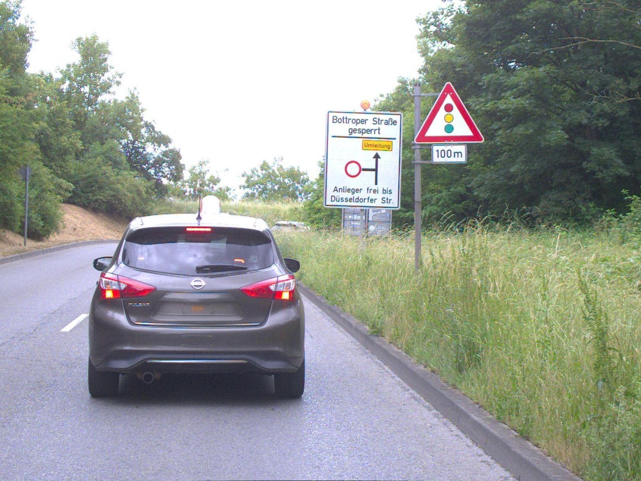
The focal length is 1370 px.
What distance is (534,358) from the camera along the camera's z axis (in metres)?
9.74

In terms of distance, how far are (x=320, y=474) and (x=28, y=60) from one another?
124 feet

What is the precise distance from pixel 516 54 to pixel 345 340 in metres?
21.3

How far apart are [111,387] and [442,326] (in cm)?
352

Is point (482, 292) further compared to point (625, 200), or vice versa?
point (625, 200)

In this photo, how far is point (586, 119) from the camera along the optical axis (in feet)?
116

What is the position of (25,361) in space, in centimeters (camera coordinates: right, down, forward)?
(-301, 123, 1397)

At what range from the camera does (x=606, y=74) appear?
35.5m

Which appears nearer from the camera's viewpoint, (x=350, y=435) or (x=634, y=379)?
(x=634, y=379)

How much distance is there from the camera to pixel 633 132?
3788 centimetres

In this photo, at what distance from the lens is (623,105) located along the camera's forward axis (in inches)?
1404

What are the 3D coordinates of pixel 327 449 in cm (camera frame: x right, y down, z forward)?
(5, 139, 917)

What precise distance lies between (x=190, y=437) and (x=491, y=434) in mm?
2073

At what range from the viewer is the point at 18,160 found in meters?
40.7

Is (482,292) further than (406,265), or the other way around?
(406,265)

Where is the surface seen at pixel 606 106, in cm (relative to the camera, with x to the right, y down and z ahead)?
(747, -347, 3588)

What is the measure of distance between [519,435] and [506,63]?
100ft

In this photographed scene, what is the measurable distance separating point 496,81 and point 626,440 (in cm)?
3097

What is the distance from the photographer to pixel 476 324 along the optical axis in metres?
11.3

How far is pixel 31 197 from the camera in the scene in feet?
159

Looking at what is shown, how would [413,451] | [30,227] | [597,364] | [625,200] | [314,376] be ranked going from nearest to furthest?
[597,364] < [413,451] < [314,376] < [625,200] < [30,227]

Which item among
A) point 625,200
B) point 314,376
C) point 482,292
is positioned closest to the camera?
point 482,292

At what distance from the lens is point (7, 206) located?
48.0 meters
